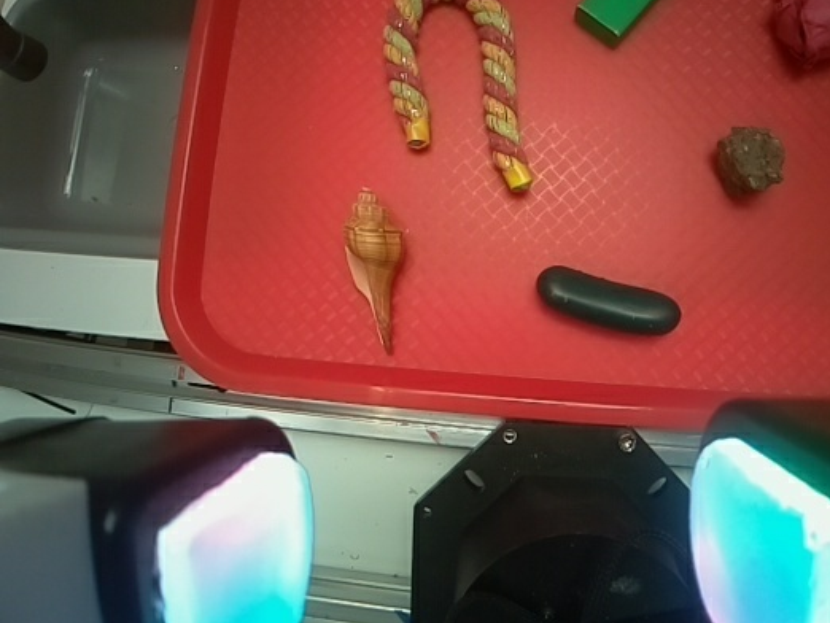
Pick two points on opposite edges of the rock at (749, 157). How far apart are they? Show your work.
True span ≈ 3.5 cm
Edge pixels: (749, 127), (749, 196)
Span in pixels = 196 − 127 = 69 px
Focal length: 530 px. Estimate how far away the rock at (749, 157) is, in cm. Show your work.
Depth = focal length × true span ÷ span in pixels = 530 × 3.5 ÷ 69 = 26.9 cm
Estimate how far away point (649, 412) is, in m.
0.25
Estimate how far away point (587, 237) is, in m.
0.28
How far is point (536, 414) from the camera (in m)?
0.26
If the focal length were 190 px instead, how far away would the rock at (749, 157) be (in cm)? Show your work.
Depth = focal length × true span ÷ span in pixels = 190 × 3.5 ÷ 69 = 9.6 cm
